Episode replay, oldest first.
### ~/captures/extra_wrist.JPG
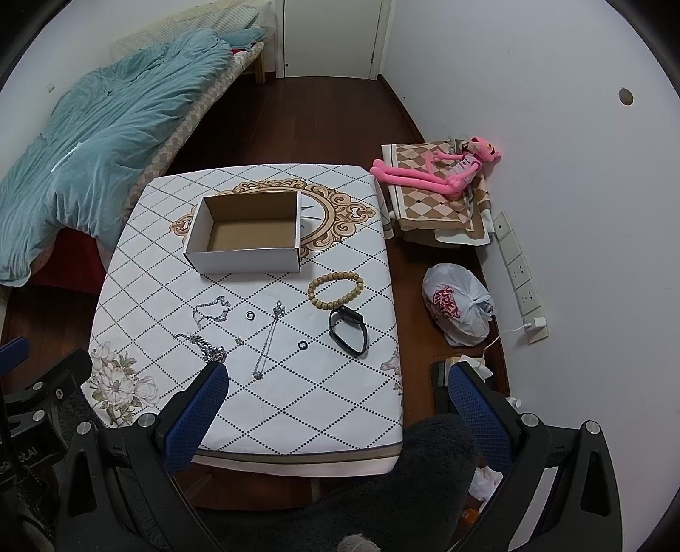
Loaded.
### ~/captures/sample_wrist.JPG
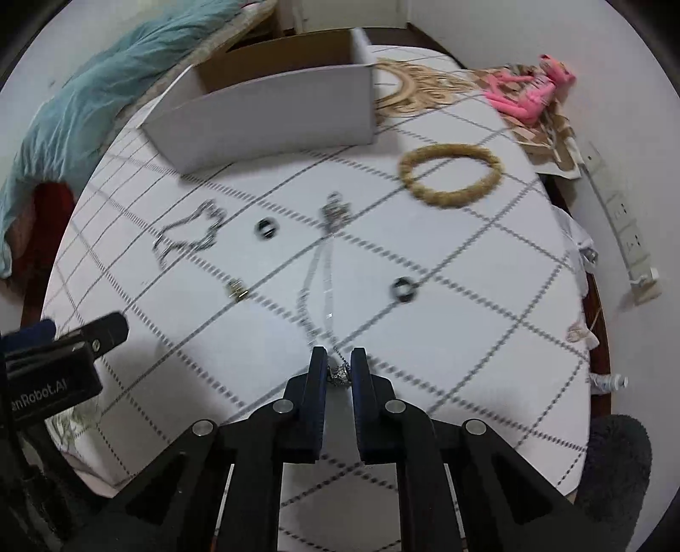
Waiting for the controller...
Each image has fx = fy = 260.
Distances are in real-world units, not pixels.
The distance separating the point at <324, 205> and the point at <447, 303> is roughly 9.7cm.
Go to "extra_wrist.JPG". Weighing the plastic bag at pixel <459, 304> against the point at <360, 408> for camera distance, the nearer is the point at <360, 408>.
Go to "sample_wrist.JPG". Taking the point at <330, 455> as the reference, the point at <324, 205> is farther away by 4.9cm.
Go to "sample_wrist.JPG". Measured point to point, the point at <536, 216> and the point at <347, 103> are 15.9cm apart.
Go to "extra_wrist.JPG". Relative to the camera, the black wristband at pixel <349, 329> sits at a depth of 39.0cm.
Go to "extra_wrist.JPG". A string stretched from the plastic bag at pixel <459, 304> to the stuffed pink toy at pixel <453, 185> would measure 37.2cm.
